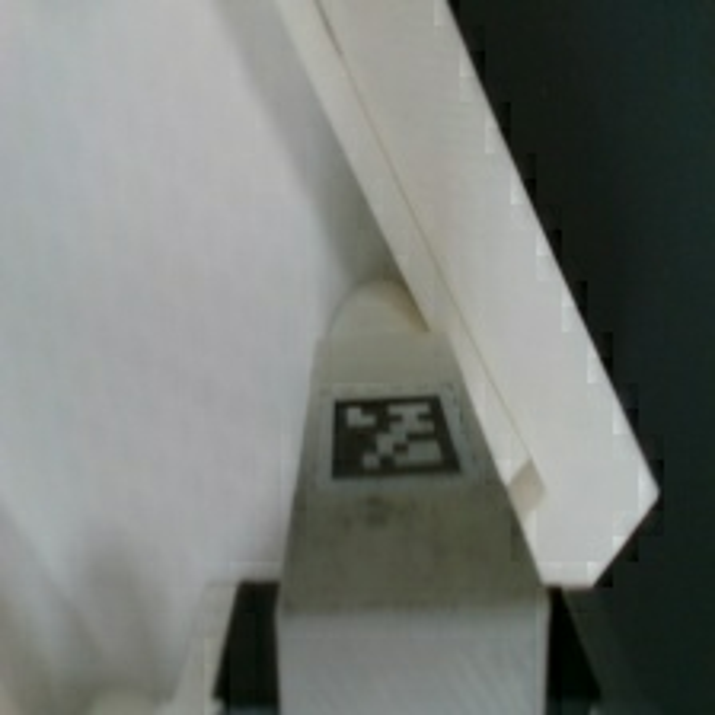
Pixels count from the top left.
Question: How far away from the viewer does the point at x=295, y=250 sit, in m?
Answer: The distance from the camera to the point at x=295, y=250 is 0.143 m.

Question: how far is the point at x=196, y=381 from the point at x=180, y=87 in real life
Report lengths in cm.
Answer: Measured point to point, the point at x=180, y=87 and the point at x=196, y=381 are 4.7 cm apart.

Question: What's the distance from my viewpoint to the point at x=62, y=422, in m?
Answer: Measured from the camera, the point at x=62, y=422 is 0.153 m away.

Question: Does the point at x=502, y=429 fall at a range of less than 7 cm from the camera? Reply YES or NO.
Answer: NO.

